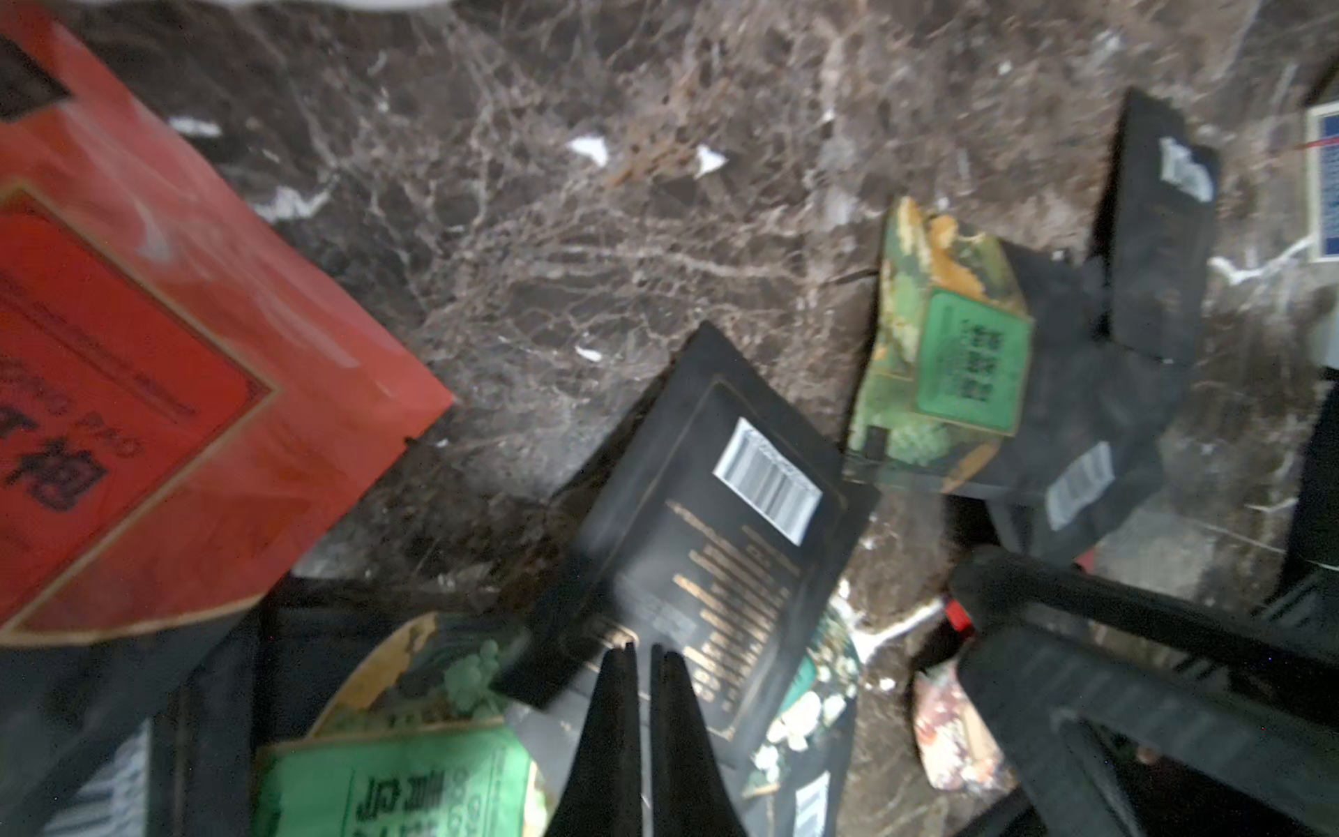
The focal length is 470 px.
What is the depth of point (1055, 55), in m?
0.154
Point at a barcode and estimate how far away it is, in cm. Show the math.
Position in the image: (760, 475)
Edge pixels: (749, 504), (787, 460)
Size in pixels = √((787 - 749)² + (504 - 460)²) = 58 px
True size ≈ 1.6 cm
Distance from the camera = focal length · true size / size in pixels = 470 · 1.6 / 58 = 13.0 cm
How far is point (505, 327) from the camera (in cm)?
9.7
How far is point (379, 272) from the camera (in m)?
0.087
